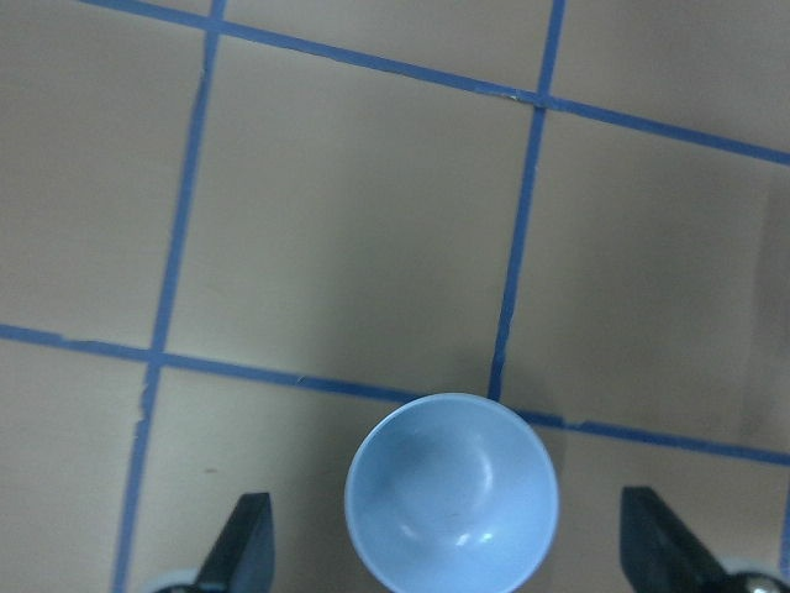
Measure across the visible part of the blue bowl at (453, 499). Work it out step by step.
True size ≈ 13.6 cm
Edge pixels: (346, 493), (557, 493)
Size in the image = 557 − 346 = 211 px
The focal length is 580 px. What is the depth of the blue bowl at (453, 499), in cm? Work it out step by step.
Depth = focal length × true size ÷ size in the image = 580 × 13.6 ÷ 211 = 37.4 cm
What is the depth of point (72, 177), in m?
0.39
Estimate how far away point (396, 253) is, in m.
0.42
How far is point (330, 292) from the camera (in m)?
0.41
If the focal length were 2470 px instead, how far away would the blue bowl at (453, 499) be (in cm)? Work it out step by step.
Depth = focal length × true size ÷ size in the image = 2470 × 13.6 ÷ 211 = 159.2 cm
